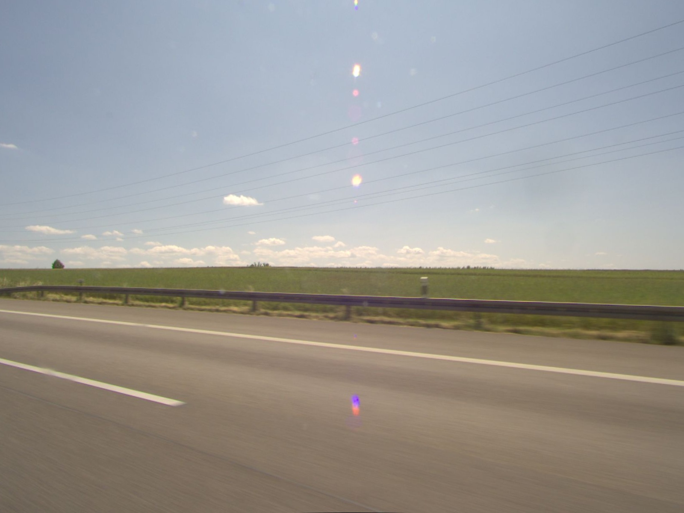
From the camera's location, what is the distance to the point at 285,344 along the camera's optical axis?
8538 millimetres

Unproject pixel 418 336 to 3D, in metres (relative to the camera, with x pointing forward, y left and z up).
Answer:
(9.53, -1.74, -1.76)

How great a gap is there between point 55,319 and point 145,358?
8173 millimetres

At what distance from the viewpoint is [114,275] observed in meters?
43.1

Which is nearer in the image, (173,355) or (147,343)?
(173,355)

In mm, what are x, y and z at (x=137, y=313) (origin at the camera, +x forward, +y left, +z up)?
(14597, 7035, -1913)

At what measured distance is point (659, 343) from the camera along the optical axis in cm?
841

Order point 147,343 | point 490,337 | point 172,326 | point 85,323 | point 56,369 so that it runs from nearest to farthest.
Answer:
point 56,369 → point 147,343 → point 490,337 → point 172,326 → point 85,323

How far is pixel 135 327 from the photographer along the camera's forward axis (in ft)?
36.7

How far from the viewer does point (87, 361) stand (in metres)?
6.94

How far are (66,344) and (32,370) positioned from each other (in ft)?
8.16

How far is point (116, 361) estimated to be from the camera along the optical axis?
272 inches

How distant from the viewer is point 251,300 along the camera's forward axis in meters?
15.4

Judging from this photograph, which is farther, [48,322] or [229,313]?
[229,313]

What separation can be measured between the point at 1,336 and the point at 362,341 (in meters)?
8.16

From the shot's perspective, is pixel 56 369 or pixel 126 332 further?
pixel 126 332

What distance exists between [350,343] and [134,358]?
3.98m

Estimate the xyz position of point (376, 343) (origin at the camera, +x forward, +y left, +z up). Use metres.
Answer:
(8.71, -0.73, -1.73)

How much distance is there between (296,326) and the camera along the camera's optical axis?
11356 millimetres

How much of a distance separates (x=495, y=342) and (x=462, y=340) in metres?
0.69

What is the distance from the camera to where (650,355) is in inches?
285

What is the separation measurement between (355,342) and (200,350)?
121 inches

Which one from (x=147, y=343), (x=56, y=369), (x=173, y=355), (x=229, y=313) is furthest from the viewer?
(x=229, y=313)
